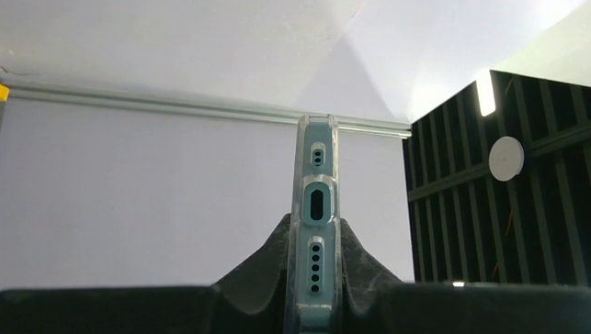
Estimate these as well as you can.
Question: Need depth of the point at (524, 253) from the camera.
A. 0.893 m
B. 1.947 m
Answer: B

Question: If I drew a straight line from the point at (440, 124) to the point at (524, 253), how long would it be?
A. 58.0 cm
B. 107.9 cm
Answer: B

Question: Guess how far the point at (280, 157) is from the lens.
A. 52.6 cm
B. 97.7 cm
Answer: B

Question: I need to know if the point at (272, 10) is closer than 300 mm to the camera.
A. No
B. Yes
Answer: A

